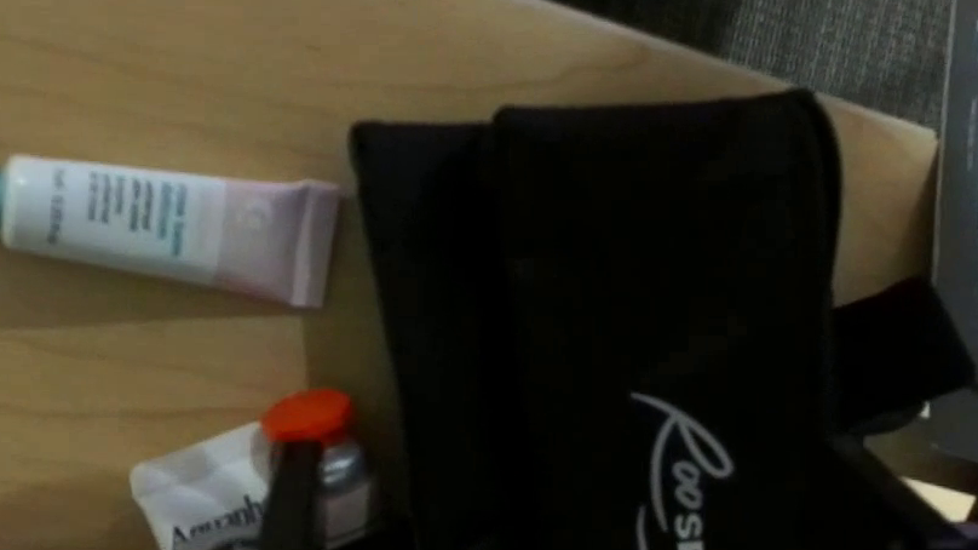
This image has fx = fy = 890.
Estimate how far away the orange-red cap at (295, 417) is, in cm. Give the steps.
Actual size ≈ 1.8 cm
Endpoints: (260, 417), (355, 417)
Size in the image = 355 - 260 = 95 px
Depth = focal length · actual size / size in the image = 890 · 1.8 / 95 = 16.9 cm
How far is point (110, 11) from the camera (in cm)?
15.7
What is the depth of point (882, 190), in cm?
22.4
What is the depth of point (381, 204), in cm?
16.0
